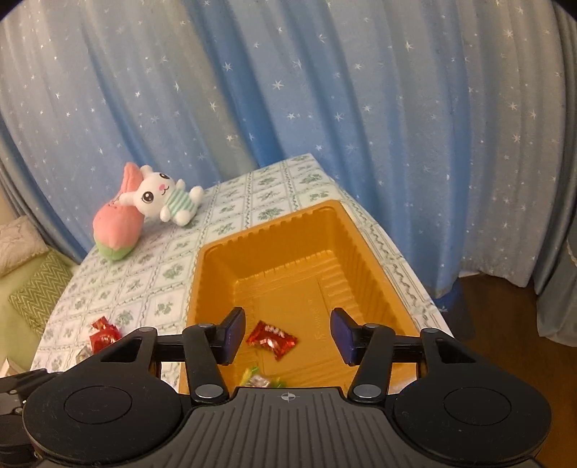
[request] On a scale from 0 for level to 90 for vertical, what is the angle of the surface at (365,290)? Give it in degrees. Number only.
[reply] 75
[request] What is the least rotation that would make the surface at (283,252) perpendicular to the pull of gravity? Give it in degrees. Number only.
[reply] 73
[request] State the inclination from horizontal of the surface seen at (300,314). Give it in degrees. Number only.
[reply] 1
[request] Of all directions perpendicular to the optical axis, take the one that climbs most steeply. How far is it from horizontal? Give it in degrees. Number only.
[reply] 56
